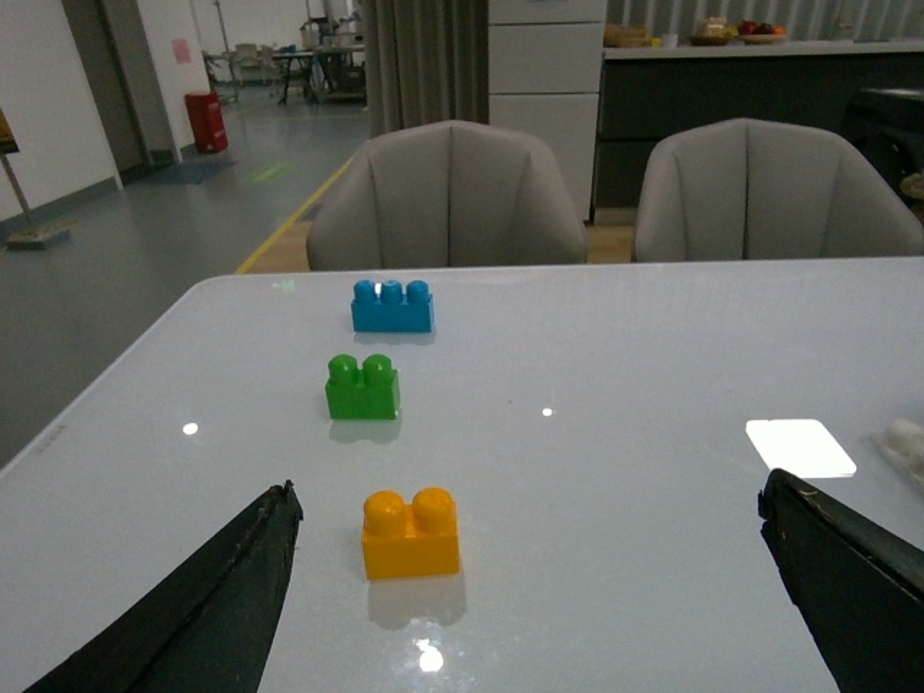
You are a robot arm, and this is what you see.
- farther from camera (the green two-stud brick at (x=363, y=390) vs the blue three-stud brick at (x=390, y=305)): The blue three-stud brick
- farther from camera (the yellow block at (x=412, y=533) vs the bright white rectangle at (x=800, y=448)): The bright white rectangle
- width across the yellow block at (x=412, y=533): 2.4 in
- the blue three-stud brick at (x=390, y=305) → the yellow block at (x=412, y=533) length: 14.5 in
